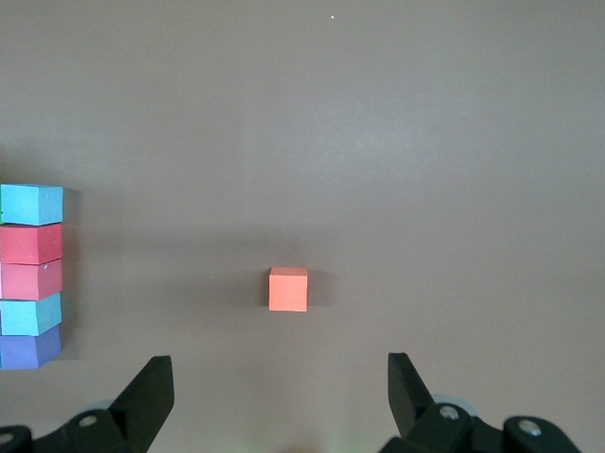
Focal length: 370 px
To fit around the orange block at 286,280, the fingers should spread 6.0 centimetres.
The camera sees the orange block at 286,280 at a depth of 59.3 centimetres.
